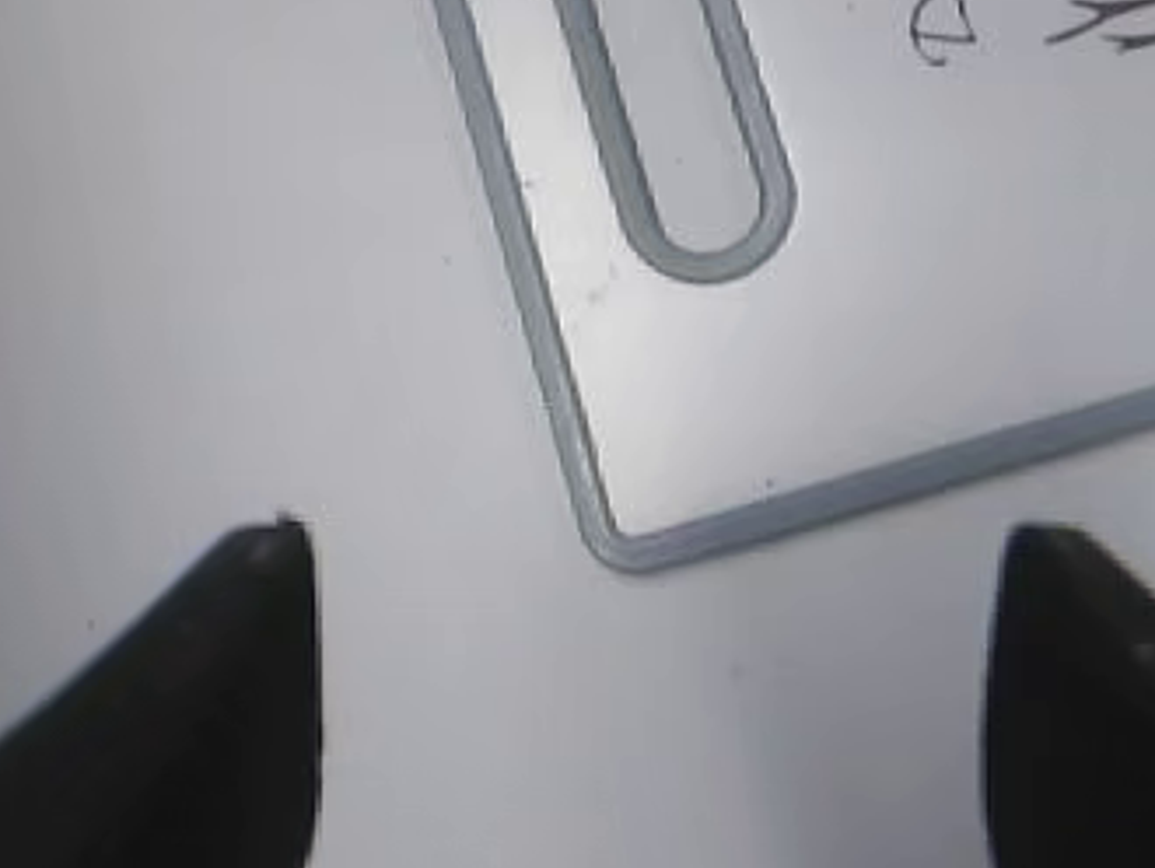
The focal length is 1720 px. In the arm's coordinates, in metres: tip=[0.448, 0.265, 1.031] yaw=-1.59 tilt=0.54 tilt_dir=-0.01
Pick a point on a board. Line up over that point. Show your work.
Board: pixel (1086, 180)
Where the gripper would land: (632, 539)
Gap right in the picture ≈ 0.098 m
Gap up in the picture ≈ 0.077 m
Picture right, in the arm's axes = (cos(yaw), sin(yaw)) = (cos(-1.59), sin(-1.59)) = (-0.019, -1.000)
Picture up, in the arm's axes = (-sin(yaw), cos(yaw)) = (1.000, -0.019)
Move = gap right * picture right + gap up * picture up = 0.098 * (-0.019, -1.000) + 0.077 * (1.000, -0.019) = (0.075, -0.099) m
Goal = tip + move = (0.448, 0.265) + (0.075, -0.099) = (0.523, 0.166) m
Length of the move = sqrt(0.075^2 + (-0.099)^2) = 0.124 m
Lined up to begin with (within 0.02 m)? 0.124 >= 0.02, so no
